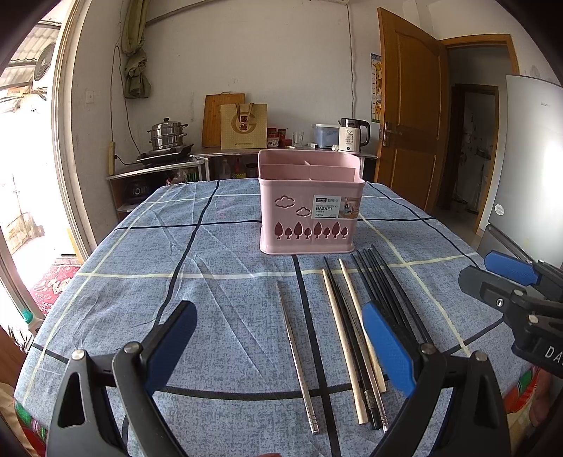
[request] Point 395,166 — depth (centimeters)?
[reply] 135.2 centimeters.
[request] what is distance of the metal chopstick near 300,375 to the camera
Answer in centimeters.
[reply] 15.8 centimeters.
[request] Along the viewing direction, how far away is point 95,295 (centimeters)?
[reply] 21.6 centimeters.
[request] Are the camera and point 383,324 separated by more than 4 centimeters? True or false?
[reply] True.
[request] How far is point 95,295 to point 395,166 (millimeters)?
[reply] 1710 millimeters.
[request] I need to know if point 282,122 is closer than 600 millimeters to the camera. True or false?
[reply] False.
